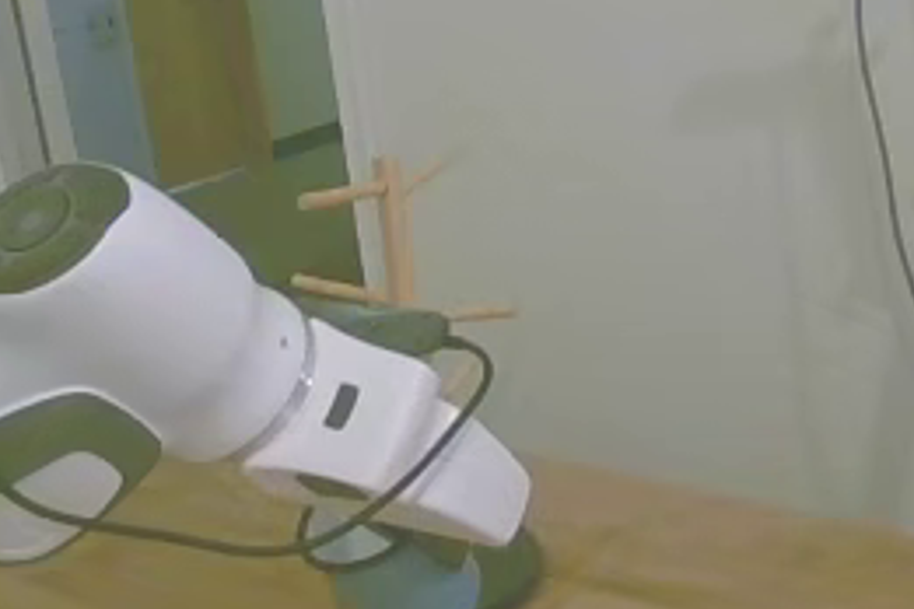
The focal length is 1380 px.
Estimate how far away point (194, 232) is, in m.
0.558
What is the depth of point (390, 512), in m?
0.670
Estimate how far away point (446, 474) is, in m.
0.607
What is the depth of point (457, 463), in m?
0.611
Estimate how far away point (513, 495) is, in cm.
63.6
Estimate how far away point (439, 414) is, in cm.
61.6
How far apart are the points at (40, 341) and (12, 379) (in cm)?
2.2
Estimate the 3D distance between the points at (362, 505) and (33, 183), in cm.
23.7
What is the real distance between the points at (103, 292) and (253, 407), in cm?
9.5
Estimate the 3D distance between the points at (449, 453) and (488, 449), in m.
0.022
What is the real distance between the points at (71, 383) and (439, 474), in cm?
16.5
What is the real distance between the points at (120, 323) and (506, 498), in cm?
20.2
